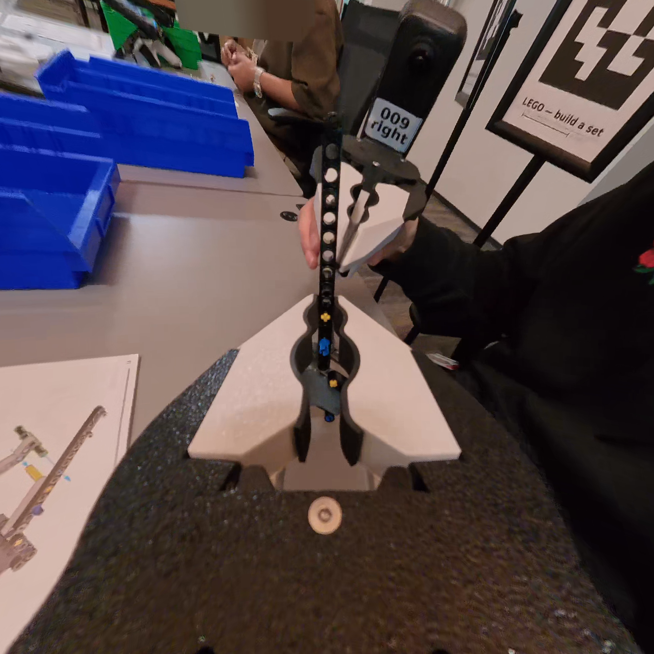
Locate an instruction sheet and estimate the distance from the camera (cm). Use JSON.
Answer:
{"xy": [53, 442], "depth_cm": 19.3}

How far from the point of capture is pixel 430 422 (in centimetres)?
7.2

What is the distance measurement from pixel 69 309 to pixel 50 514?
180 millimetres

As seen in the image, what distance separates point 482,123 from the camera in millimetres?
2469

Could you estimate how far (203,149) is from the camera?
0.490 metres

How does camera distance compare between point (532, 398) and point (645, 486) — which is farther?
point (532, 398)

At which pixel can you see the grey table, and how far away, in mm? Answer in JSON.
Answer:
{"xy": [194, 265], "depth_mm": 346}

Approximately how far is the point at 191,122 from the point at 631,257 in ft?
1.997

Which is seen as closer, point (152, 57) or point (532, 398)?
point (532, 398)

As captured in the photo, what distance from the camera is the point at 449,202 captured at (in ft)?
9.644

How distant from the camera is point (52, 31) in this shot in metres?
0.903

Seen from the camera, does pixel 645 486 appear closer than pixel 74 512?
No

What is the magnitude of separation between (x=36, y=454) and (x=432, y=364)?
261 mm

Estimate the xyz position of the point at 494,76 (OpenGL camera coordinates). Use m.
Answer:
(1.434, 2.139, -2.345)

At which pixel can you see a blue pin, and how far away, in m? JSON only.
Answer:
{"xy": [324, 346], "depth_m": 0.147}

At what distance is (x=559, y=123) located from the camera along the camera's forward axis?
19.56 inches

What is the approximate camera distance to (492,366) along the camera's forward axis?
14.13 inches

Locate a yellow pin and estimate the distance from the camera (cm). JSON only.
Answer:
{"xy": [325, 316], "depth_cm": 13.8}

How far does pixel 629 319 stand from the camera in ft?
0.819

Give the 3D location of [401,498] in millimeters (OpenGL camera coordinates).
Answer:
(14, -33, -52)

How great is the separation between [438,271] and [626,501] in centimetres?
25.0
